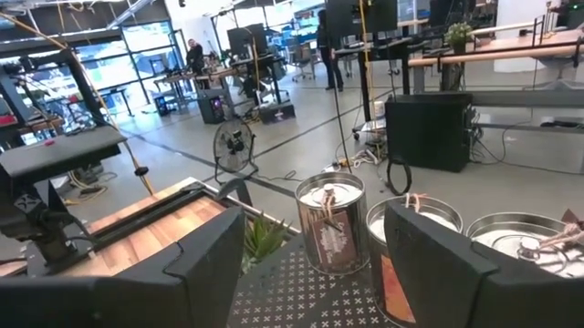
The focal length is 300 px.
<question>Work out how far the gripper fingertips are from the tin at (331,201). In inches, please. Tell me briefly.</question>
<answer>Distance is 7.4 inches.</answer>
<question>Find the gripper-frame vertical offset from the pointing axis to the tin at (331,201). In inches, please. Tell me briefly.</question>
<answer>Go 3.2 inches down.</answer>
